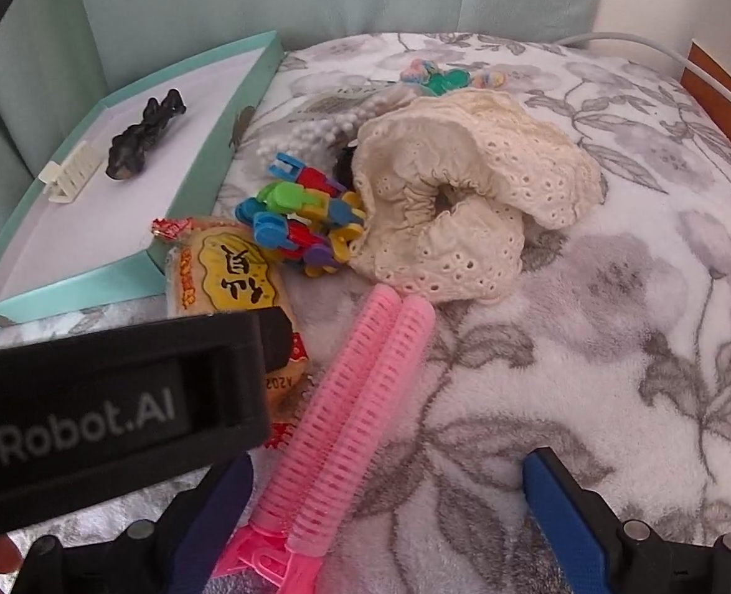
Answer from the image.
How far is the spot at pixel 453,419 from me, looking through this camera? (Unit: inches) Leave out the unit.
4.5
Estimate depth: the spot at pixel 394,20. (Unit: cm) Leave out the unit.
29.6
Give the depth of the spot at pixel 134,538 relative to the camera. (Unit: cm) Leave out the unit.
5.9
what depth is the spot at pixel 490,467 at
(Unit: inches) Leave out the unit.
4.1
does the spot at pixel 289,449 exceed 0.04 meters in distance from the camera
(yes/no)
yes
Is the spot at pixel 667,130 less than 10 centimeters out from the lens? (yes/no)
no
